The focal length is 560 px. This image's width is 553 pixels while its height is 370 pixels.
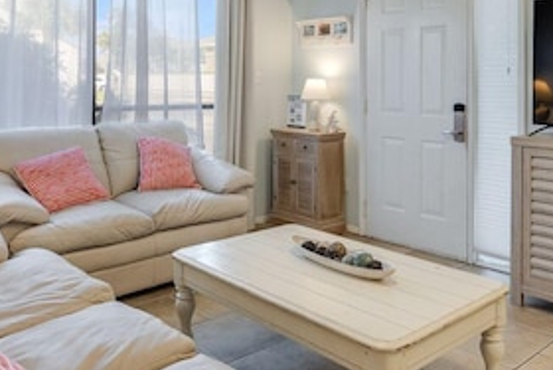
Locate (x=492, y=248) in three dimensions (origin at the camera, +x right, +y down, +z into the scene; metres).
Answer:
(1.47, 0.41, 3.83)

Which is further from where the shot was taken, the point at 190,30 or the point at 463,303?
the point at 190,30

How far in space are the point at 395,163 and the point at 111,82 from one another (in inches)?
87.2

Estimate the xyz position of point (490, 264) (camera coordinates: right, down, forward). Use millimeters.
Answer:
(1463, 513, 3865)

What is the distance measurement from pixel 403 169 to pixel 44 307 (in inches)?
111

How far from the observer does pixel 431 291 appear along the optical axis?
218cm

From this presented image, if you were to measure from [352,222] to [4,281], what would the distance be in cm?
291

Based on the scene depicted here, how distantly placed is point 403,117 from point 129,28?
216 cm

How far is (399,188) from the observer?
4324 mm

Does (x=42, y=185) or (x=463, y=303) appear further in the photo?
(x=42, y=185)

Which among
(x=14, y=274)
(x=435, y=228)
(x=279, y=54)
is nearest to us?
(x=14, y=274)

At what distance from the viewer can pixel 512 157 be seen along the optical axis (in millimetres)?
3165

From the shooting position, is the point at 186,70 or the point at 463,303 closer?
the point at 463,303

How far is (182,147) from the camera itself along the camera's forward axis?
411 centimetres

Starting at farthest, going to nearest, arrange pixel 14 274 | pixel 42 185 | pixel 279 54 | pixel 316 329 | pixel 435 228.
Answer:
pixel 279 54, pixel 435 228, pixel 42 185, pixel 14 274, pixel 316 329

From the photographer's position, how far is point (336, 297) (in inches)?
84.1

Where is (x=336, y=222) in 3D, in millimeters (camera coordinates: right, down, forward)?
(506, 277, 4674)

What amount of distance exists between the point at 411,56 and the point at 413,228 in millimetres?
1289

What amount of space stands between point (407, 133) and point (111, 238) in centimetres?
223

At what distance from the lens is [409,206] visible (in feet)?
14.0

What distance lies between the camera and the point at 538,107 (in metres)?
3.18

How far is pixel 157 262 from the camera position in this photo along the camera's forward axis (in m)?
3.48

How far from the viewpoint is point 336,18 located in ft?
14.9
